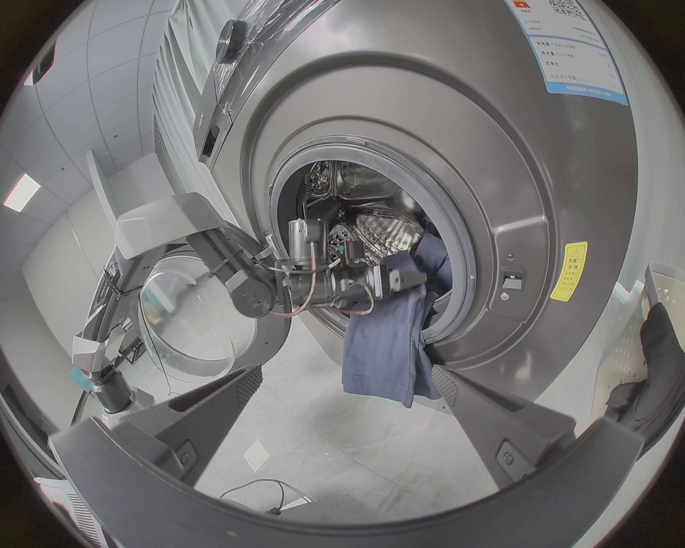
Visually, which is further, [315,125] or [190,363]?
[190,363]

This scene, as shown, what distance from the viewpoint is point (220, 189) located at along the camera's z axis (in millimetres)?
353

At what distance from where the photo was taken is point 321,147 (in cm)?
16.0

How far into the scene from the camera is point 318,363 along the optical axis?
70.0cm

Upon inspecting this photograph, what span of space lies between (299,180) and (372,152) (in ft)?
0.50

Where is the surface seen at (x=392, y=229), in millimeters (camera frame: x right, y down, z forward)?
(145, -128, 523)

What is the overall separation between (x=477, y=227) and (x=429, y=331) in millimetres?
159

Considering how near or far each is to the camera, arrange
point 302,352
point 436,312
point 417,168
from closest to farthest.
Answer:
point 417,168 < point 436,312 < point 302,352

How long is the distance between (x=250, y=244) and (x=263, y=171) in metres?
0.16

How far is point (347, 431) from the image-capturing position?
0.45 meters

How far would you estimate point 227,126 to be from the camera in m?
0.20

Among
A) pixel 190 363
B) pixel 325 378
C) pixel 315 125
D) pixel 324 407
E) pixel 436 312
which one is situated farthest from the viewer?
pixel 325 378

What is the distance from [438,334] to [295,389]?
0.63m

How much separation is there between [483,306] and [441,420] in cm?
43.6

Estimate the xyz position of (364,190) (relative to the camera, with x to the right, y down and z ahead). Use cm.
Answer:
(6.2, -23.6, 49.9)

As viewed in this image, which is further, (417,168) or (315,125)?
(315,125)

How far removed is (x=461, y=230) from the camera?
5.22 inches

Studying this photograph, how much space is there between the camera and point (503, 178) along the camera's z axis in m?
0.09

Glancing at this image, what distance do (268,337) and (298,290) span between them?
0.932 ft

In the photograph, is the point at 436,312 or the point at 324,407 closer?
the point at 436,312

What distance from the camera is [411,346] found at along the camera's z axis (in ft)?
0.80

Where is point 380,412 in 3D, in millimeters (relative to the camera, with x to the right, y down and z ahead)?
(110, 413, 464)

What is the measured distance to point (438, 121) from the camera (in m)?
0.10
